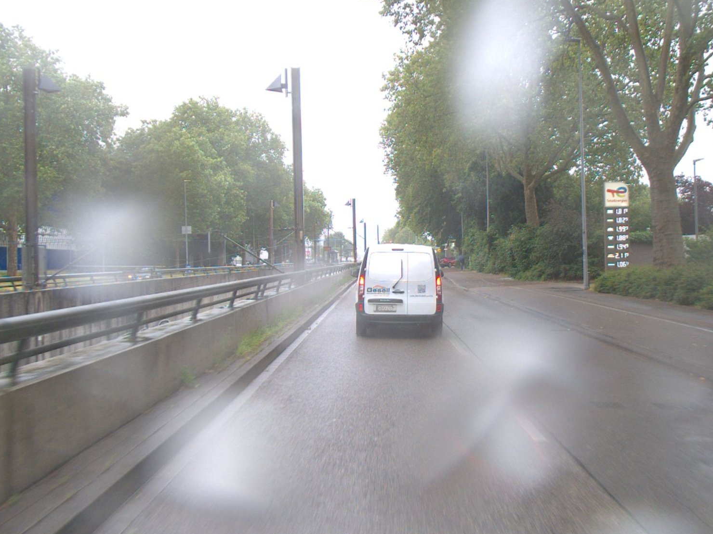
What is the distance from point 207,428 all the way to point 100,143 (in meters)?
67.7

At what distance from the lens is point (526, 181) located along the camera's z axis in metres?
50.2

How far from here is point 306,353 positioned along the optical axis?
12.9m

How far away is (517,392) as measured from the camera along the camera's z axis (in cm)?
919

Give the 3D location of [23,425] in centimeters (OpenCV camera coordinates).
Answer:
(-195, 89, 471)

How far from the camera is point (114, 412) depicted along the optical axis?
6.21m

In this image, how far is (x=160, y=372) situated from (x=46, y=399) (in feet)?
8.38

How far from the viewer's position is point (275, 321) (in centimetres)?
1549

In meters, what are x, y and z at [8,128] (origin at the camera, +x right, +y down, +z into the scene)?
(-30.35, -11.58, 69.85)

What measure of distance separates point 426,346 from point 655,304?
1032 cm

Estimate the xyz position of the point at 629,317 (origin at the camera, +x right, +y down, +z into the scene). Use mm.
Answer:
(6474, 1153, 18083)

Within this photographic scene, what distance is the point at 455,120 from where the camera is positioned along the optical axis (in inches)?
2156

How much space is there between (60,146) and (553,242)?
46336 mm

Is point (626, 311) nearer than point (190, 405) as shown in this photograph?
No

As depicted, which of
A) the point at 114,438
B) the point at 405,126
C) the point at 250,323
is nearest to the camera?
the point at 114,438

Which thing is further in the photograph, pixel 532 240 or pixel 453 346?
pixel 532 240

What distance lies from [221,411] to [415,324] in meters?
7.06

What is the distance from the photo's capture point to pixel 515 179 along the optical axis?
54.5 meters

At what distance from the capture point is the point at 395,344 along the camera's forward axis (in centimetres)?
1435

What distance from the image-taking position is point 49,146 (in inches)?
2593

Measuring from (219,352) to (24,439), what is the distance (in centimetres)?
552

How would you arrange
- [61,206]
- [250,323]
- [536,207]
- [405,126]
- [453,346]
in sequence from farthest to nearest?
[61,206], [536,207], [405,126], [453,346], [250,323]

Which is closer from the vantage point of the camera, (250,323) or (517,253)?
(250,323)
